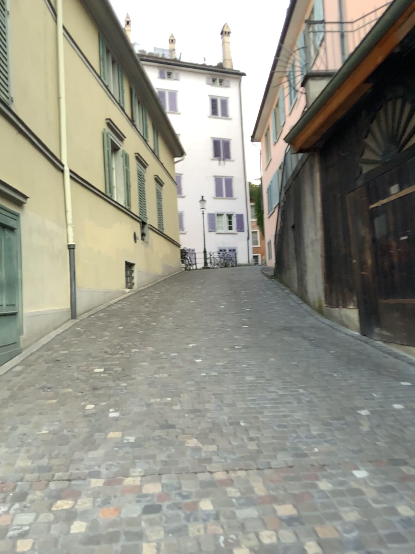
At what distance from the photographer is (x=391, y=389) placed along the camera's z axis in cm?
428

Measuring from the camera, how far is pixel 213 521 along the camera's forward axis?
7.56 ft

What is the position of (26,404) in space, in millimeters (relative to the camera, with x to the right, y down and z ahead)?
(-1582, 1120, 3979)

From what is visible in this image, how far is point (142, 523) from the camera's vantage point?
2297mm

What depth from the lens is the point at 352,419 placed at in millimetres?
3576

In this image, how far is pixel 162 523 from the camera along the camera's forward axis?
2.30 metres

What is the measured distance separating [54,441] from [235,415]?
1.39m

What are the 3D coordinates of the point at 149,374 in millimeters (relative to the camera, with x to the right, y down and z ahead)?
(-630, 1053, 4883)

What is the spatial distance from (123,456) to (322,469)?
1265mm

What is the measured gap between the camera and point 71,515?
2371 millimetres

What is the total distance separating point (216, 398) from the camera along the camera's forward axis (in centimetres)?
413

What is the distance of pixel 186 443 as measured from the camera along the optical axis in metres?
3.19

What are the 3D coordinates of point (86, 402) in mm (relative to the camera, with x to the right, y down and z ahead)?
(-1067, 1112, 4016)

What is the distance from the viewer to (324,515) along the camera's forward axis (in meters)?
2.33
